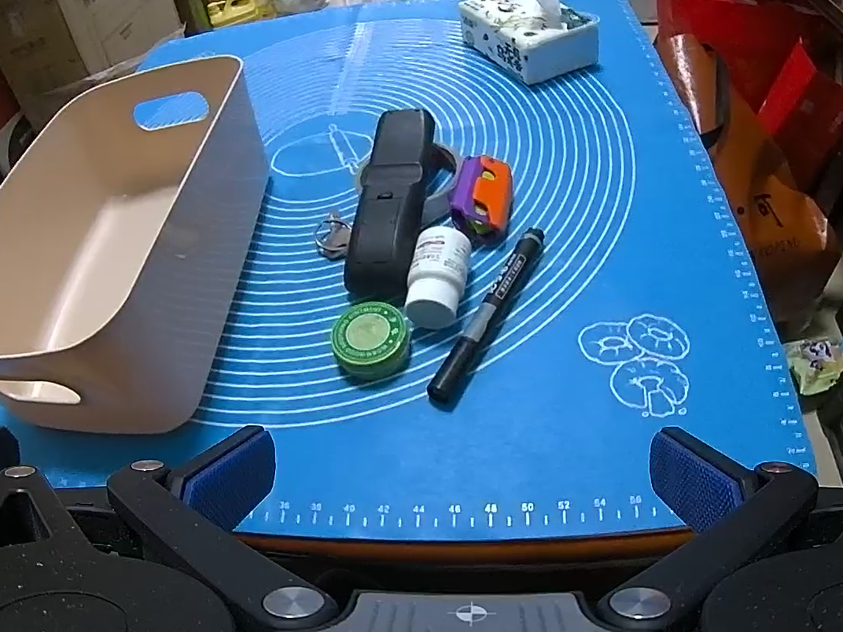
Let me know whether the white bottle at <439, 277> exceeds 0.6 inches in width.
Yes
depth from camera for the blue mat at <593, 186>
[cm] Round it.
46 centimeters
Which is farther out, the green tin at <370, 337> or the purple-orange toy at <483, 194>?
The purple-orange toy
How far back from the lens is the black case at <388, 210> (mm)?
405 millimeters
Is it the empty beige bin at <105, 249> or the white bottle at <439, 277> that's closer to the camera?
The white bottle
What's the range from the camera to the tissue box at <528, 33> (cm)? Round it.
53 centimeters
